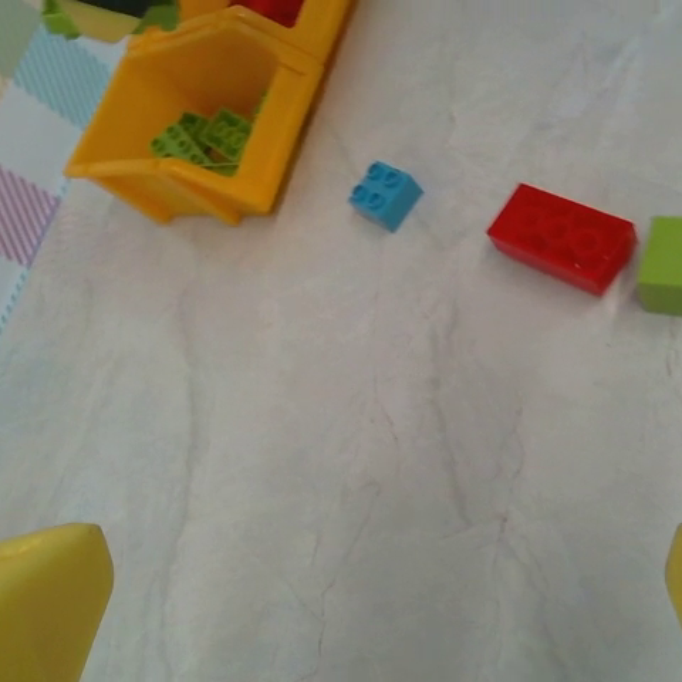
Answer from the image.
(1) Which way would you flick the blue brick at column 387, row 192, right or left from the camera's view, to shrink its gap to the red lego at column 580, row 245?
Solution: right
(2) Would pushing the lime green brick at column 681, row 256 toward the gripper mean moving it rightward in the camera's view?
Solution: no
(3) Would the lens need a shorter focus distance for the blue brick at column 387, row 192 than for the lime green brick at column 681, row 256?
Solution: no
(4) Counting sideways only, which of the lime green brick at column 681, row 256 or the blue brick at column 387, row 192 sits farther from the left side of the frame?
Solution: the lime green brick
(5) Would the lime green brick at column 681, row 256 need a longer hook than the blue brick at column 387, row 192 to pull it in to the camera?
Solution: no
